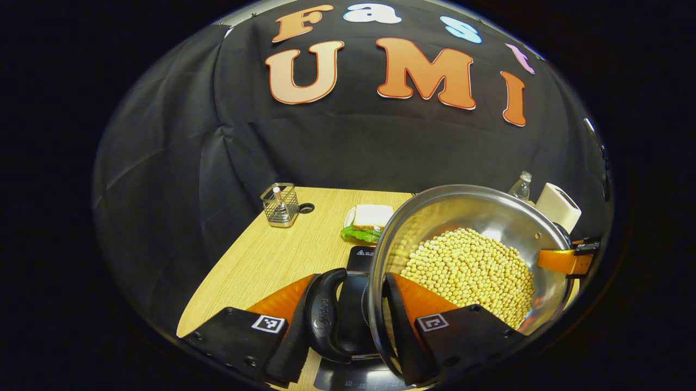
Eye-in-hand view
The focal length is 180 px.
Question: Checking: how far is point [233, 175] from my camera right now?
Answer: 640 mm

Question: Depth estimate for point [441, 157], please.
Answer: 516 mm

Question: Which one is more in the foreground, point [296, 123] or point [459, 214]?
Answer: point [459, 214]

